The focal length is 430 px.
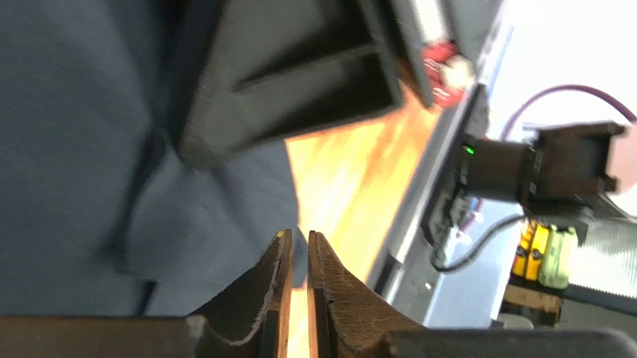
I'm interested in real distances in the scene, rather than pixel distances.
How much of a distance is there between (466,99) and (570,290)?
4128 millimetres

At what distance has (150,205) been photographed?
15.2 cm

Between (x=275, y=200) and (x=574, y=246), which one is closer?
(x=275, y=200)

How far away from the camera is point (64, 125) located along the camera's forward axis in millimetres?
123

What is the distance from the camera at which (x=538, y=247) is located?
3875 mm

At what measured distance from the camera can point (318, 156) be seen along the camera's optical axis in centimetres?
24.1

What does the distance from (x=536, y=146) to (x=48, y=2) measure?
40.6 centimetres

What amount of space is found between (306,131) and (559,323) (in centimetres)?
444.8

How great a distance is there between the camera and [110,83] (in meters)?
0.133

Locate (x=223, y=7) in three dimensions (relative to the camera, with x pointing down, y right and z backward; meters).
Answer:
(-0.047, -0.026, -0.118)

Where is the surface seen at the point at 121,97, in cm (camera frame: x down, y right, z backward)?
(-2.7, -6.4, -13.7)

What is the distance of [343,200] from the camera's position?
0.899ft

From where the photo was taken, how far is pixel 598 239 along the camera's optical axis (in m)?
3.914

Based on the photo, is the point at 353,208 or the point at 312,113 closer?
the point at 312,113

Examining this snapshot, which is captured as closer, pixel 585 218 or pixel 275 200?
pixel 275 200

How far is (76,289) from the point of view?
0.435 ft

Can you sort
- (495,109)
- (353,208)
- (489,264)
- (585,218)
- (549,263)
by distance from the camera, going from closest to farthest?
(353,208) → (585,218) → (495,109) → (489,264) → (549,263)

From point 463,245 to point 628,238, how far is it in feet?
13.834

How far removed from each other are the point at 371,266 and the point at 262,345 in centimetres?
28.5

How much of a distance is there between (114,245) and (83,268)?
1.2 centimetres

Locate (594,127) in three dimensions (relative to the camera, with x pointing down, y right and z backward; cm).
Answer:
(-4.3, 23.1, -36.5)

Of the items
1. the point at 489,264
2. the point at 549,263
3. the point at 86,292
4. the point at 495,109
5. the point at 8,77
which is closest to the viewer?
the point at 8,77

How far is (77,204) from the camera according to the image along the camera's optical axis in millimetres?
129
